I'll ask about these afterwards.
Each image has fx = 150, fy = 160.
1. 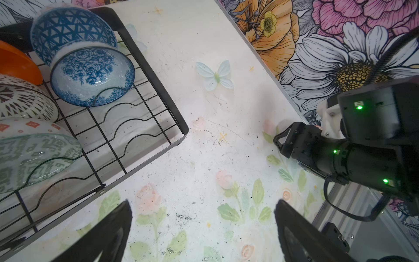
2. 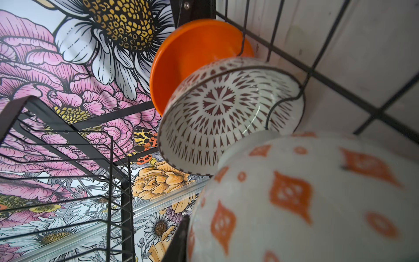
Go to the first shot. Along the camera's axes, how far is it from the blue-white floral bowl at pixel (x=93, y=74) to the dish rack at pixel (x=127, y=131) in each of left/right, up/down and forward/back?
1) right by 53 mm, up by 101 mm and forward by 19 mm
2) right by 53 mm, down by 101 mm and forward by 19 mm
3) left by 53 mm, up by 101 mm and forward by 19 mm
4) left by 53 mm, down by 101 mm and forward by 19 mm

2

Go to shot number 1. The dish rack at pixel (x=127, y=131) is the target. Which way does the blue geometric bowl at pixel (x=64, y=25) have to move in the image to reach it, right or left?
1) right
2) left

1

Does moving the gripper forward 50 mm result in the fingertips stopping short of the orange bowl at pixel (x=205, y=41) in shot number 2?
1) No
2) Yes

2

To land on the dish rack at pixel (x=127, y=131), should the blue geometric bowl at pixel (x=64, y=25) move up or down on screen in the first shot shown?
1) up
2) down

2

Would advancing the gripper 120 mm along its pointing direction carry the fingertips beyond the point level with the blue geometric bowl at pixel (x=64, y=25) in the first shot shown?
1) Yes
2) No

2

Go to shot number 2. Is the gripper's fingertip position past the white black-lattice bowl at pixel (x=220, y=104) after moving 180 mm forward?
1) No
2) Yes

2

